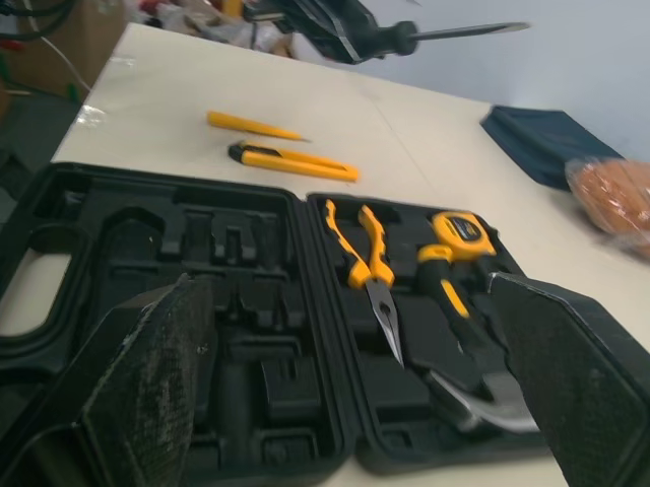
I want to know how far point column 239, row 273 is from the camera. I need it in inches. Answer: 11
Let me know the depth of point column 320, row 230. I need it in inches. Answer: 12
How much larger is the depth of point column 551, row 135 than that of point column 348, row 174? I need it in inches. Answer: 9
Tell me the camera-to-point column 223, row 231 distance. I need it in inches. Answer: 12
